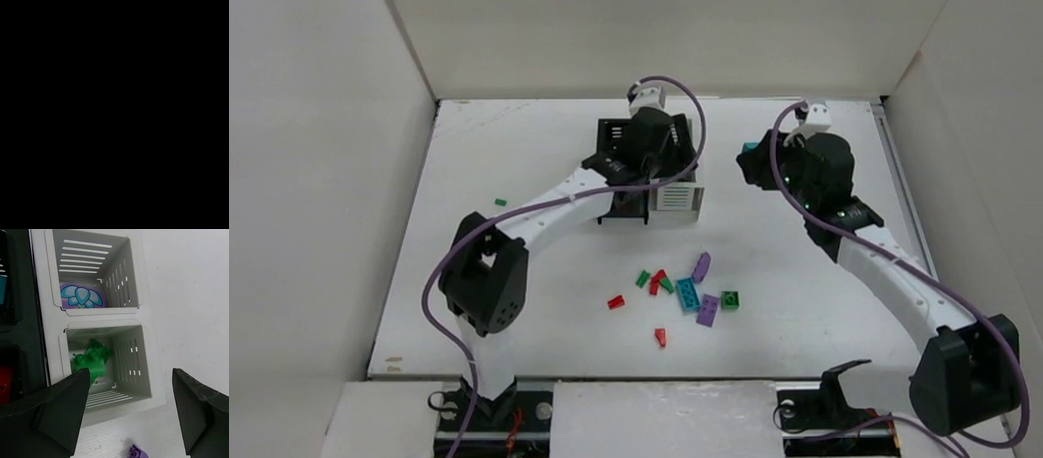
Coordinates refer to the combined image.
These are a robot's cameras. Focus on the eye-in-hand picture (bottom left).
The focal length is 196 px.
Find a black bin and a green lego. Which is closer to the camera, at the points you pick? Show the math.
Black bin: at (22, 335), depth ≈ 15.2 cm
Green lego: at (94, 361), depth ≈ 25.3 cm
Comparison: 15.2 < 25.3
Closer to the camera: black bin
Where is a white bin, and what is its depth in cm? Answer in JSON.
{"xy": [132, 288], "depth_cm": 20.6}
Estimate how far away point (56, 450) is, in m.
0.09
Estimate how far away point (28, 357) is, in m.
0.15
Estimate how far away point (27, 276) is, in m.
0.16
